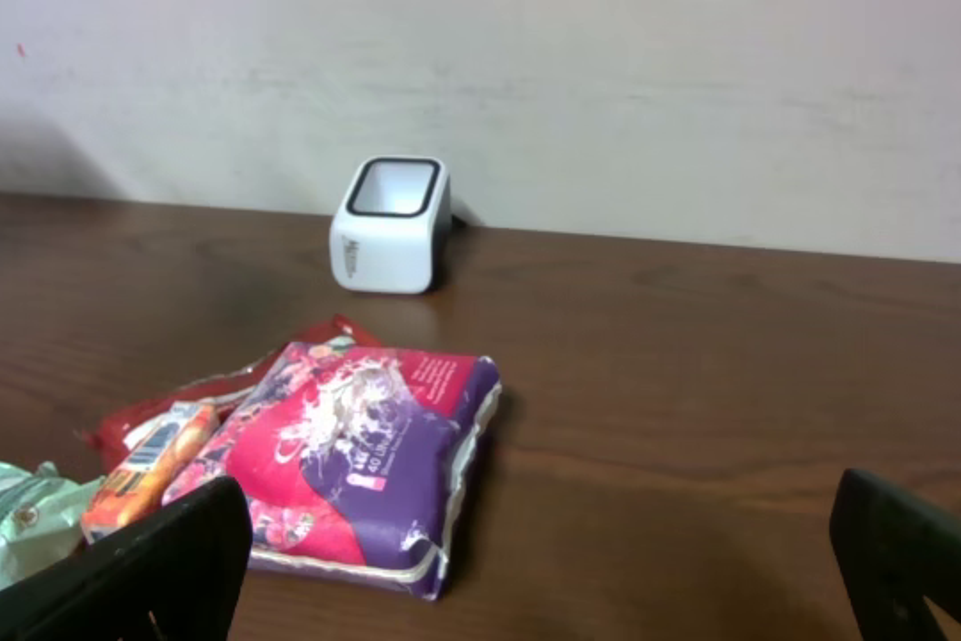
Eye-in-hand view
Operator: Find the left/right offset of the mint-green packet at x=25, y=504 relative to the tips of the gripper. (in centimetres) A rough figure will do.
Robot: Left: 23 centimeters
Operator: Would a 27 centimeters advance of the TCP along its approach vector fall short of the mint-green packet at x=25, y=504?
Robot: No
